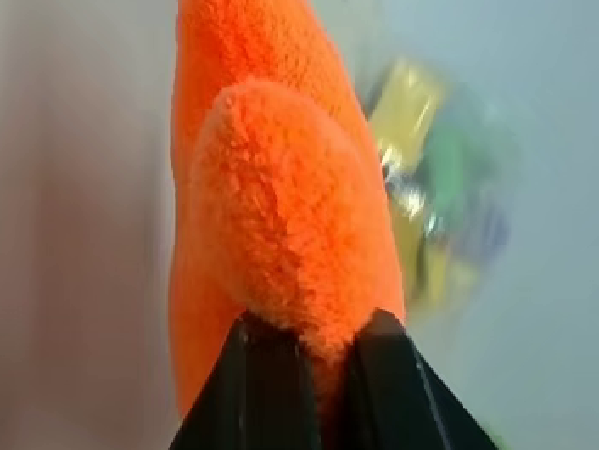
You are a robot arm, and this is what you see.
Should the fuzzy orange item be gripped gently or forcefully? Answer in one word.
Gently
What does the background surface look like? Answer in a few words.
A blurry, pale grey surface
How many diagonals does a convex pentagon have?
A convex pentagon has five diagonals.
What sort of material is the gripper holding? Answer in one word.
Fabric
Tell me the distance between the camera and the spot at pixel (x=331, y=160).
8.3 centimetres.
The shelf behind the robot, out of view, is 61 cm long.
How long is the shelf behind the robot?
The shelf behind the robot is 61 cm long.
